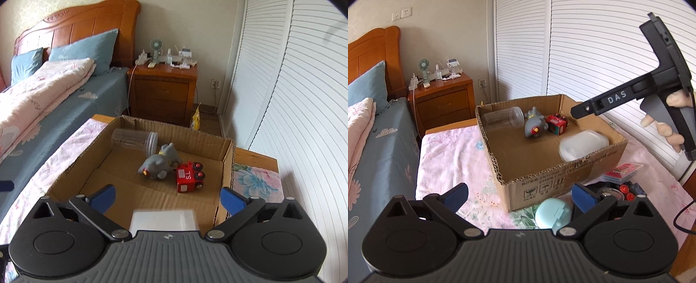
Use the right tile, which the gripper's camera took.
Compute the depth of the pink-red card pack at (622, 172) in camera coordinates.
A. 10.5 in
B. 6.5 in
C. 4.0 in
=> A. 10.5 in
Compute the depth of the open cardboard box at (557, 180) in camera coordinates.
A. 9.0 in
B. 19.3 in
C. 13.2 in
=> A. 9.0 in
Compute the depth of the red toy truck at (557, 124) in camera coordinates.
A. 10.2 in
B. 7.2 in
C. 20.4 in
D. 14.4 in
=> D. 14.4 in
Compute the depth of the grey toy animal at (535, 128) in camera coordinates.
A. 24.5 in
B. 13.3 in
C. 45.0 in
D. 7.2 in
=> B. 13.3 in
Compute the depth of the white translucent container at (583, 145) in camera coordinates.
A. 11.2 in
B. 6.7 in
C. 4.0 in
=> A. 11.2 in
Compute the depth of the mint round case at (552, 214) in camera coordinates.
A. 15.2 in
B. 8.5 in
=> B. 8.5 in
